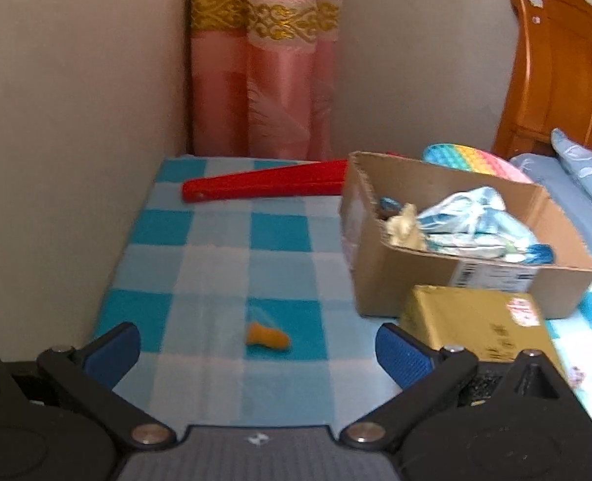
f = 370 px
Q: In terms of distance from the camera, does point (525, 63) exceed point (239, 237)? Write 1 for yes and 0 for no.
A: 1
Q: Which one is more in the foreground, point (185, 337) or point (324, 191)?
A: Point (185, 337).
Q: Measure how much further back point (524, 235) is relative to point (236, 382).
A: Estimated 9.8 centimetres.
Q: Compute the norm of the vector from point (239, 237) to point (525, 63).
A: About 105.0 centimetres, straight-line.
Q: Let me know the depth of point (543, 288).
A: Looks like 24.5 centimetres.
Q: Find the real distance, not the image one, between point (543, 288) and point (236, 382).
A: 24.4 centimetres or so.
